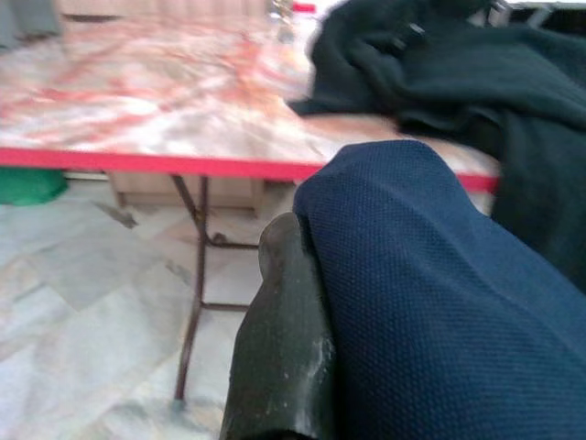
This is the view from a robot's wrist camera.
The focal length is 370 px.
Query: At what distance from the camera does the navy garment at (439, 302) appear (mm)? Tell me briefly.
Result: The navy garment at (439, 302) lies at roughly 58 millimetres from the camera.
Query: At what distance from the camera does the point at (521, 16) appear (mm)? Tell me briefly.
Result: The point at (521, 16) lies at roughly 747 millimetres from the camera.
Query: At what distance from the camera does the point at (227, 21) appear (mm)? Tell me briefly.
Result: The point at (227, 21) lies at roughly 1016 millimetres from the camera.
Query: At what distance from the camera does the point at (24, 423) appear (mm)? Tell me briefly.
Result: The point at (24, 423) lies at roughly 827 millimetres from the camera.
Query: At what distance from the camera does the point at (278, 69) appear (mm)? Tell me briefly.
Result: The point at (278, 69) lies at roughly 567 millimetres from the camera.
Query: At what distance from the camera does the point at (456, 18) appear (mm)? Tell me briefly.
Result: The point at (456, 18) lies at roughly 412 millimetres from the camera.
